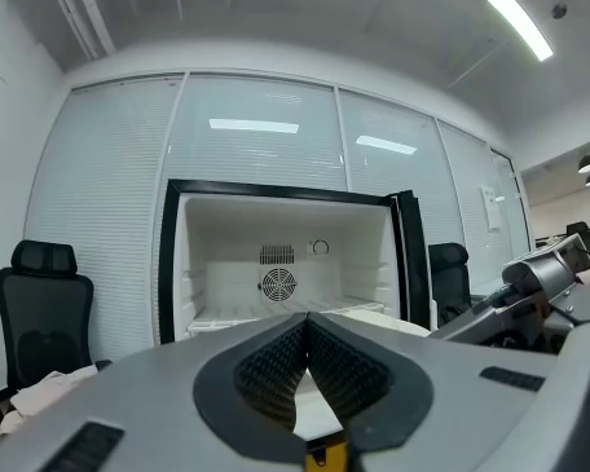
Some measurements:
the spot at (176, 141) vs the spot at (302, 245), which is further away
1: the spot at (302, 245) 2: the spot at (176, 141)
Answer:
2
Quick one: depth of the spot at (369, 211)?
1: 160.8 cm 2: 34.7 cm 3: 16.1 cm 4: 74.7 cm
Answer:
2
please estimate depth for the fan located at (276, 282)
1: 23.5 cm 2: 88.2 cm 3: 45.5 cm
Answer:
3
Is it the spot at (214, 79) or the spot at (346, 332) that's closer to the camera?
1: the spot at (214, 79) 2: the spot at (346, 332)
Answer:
2
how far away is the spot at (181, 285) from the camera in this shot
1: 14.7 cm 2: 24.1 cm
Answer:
2
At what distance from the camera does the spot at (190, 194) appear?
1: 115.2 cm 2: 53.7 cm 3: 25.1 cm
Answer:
3
